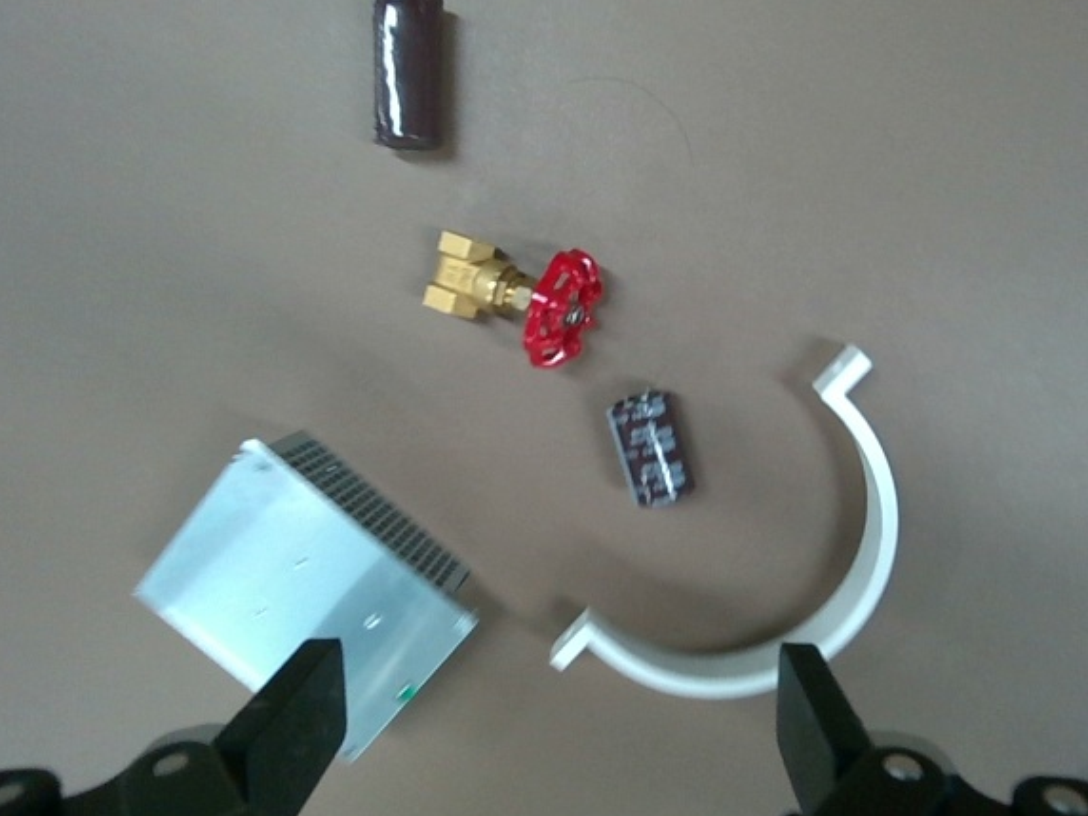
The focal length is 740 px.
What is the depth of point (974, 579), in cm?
34.7
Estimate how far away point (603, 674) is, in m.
0.37
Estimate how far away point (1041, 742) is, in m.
0.36
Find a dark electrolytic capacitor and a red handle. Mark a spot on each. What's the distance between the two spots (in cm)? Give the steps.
Dark electrolytic capacitor: pixel (408, 10), depth ≈ 29.7 cm
Red handle: pixel (569, 290), depth ≈ 30.0 cm
Gap in the image plane ≈ 13.1 cm
Depth gap = 30.0 − 29.7 = 0.3 cm
Straight-line distance = √(gap in the image plane² + depth gap²) = √(13.1² + 0.3²) = 13.1 cm
